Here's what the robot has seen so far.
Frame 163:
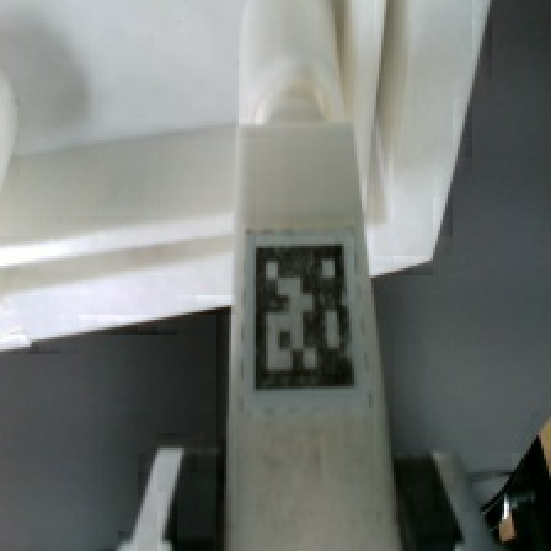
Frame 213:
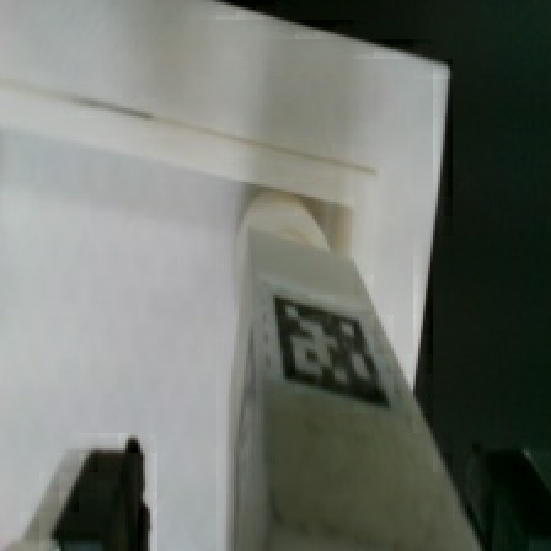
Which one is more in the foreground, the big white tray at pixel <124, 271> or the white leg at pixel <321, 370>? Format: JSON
{"result": "white leg"}
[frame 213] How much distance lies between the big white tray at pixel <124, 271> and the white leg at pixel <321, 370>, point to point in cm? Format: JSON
{"result_cm": 9.7}
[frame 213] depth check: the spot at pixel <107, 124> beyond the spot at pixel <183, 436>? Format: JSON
{"result": false}
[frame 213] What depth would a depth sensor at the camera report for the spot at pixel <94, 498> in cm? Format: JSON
{"result_cm": 7.0}
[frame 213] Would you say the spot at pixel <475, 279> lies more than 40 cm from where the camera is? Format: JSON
{"result": false}
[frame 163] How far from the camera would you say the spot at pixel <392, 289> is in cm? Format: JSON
{"result_cm": 22.2}
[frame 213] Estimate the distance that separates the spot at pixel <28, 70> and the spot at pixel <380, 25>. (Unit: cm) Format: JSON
{"result_cm": 11.5}
